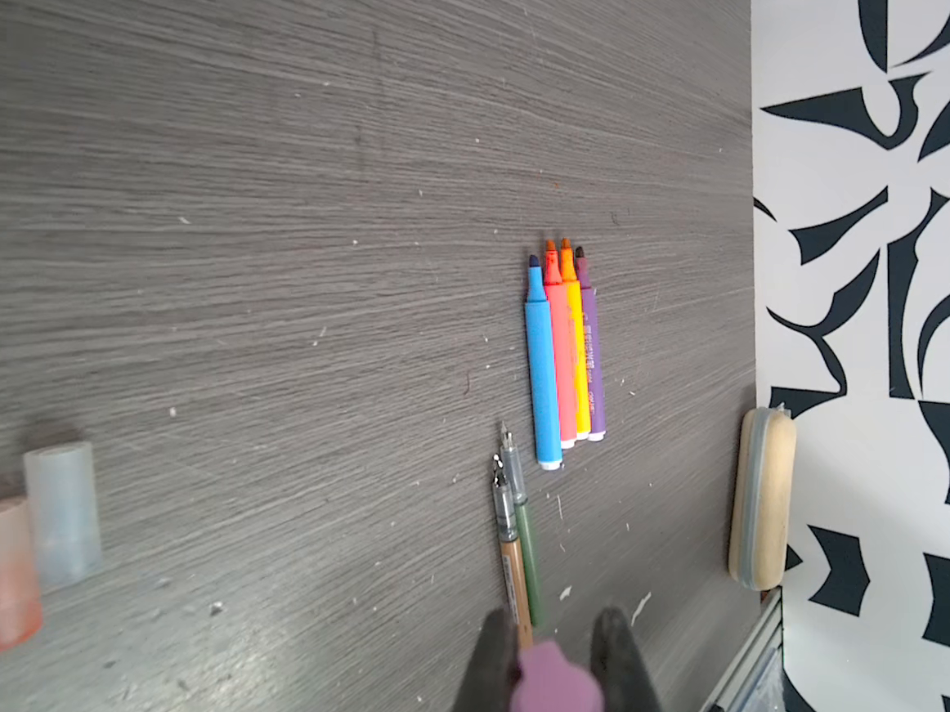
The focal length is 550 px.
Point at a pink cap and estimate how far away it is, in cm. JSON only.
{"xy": [3, 615], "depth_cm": 15.1}
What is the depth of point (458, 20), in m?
0.291
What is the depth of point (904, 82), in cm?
58.4
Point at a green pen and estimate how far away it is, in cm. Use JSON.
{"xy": [510, 451], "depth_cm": 31.6}
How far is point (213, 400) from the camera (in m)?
0.204
